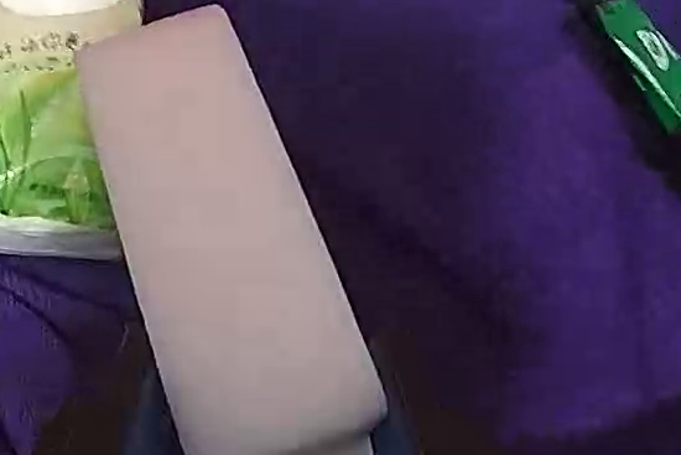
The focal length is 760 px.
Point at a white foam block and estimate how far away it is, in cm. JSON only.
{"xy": [268, 373], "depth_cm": 10.1}
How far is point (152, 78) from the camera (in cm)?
12.1
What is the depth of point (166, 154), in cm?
11.4
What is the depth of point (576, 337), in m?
0.21
